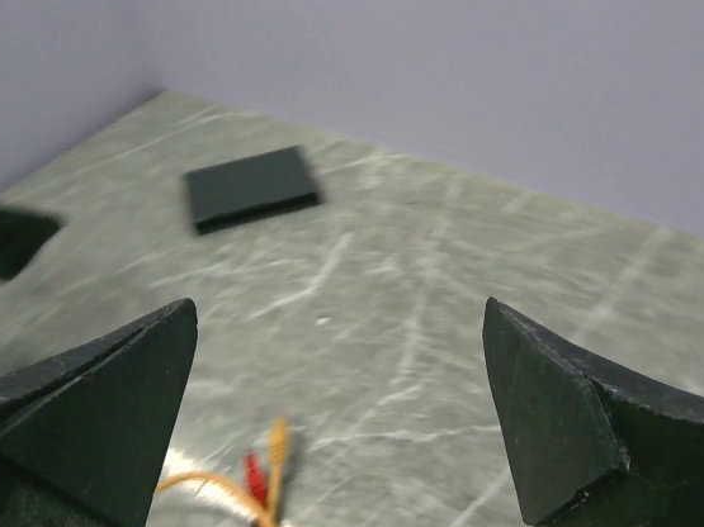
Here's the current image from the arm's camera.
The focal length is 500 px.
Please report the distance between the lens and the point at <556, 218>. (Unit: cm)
Around 57.2 cm.

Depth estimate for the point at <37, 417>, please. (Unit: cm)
Around 7.7 cm.

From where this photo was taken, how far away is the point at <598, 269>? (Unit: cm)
Around 51.6 cm.

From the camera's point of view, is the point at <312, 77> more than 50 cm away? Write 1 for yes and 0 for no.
1

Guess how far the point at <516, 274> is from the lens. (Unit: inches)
Around 20.4 in.

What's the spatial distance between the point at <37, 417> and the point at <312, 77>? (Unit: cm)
Around 66.4 cm.

